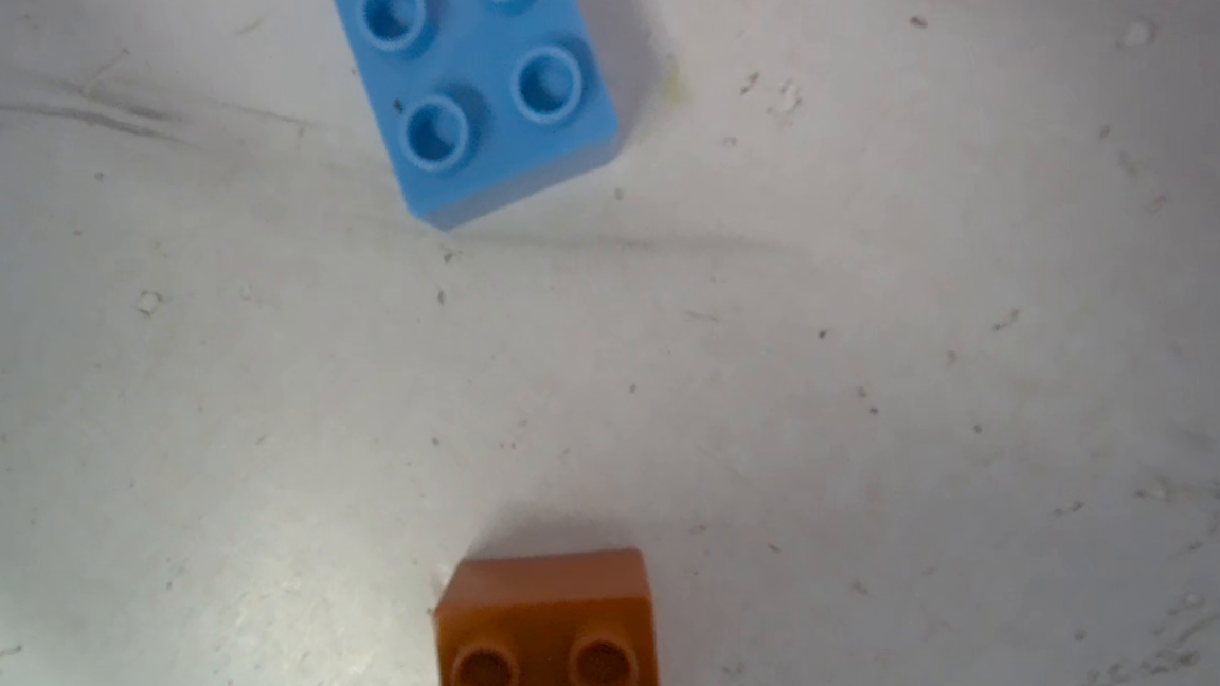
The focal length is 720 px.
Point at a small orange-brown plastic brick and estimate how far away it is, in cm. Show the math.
Location: (544, 627)
Endpoints: (437, 649), (653, 635)
Size in the image = sqrt((653 - 437)**2 + (649 - 635)**2) = 216 px
Actual size ~ 3.1 cm
Distance from the camera = focal length * actual size / size in the image = 720 * 3.1 / 216 = 10.3 cm
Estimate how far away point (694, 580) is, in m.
0.12
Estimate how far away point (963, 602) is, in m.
0.12
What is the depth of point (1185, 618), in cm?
11.5
